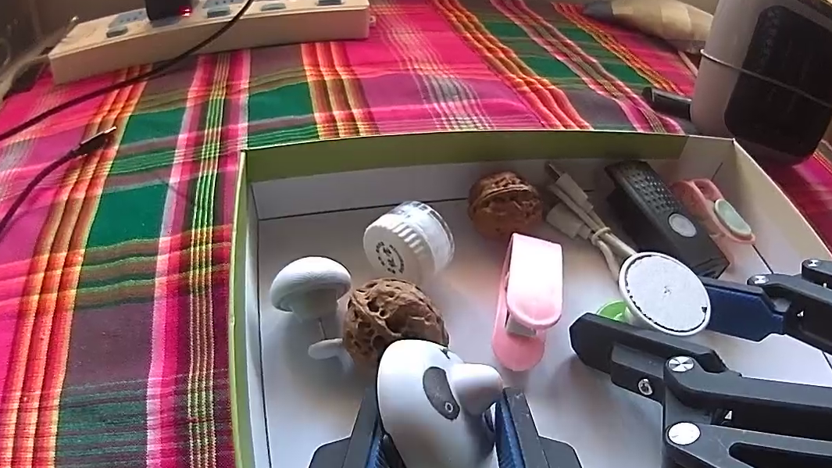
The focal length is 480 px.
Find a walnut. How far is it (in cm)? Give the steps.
Position in the image: (387, 311)
Opposite edges: (342, 332), (433, 305)
Apparent size = sqrt((433 - 342)^2 + (332 - 305)^2) = 95 px
Real size ≈ 2.7 cm
Depth = focal length * real size / apparent size = 480 * 2.7 / 95 = 13.6 cm
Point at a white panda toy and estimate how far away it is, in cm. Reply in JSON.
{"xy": [434, 399], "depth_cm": 10.4}
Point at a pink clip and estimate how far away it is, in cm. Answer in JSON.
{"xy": [530, 290], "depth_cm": 14.6}
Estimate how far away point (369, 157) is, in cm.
17.1
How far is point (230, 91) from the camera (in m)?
0.254
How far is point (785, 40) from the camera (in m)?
0.215
